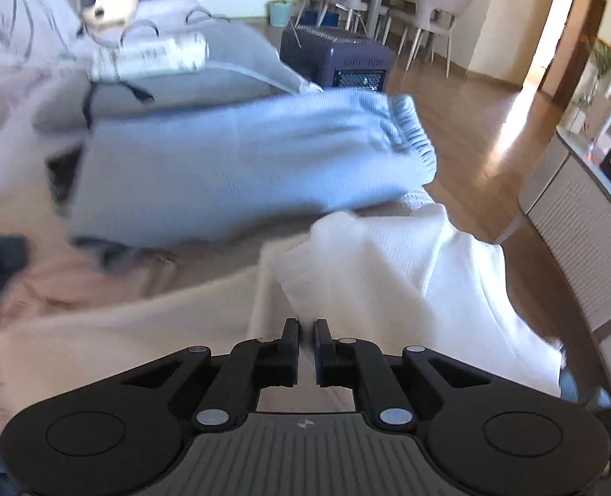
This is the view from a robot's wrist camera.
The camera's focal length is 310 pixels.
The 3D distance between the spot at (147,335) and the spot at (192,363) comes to 119 millimeters.
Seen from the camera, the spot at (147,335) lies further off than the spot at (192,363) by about 94 millimeters.
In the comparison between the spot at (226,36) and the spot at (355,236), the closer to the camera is the spot at (355,236).
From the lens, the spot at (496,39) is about 2065 millimeters away.
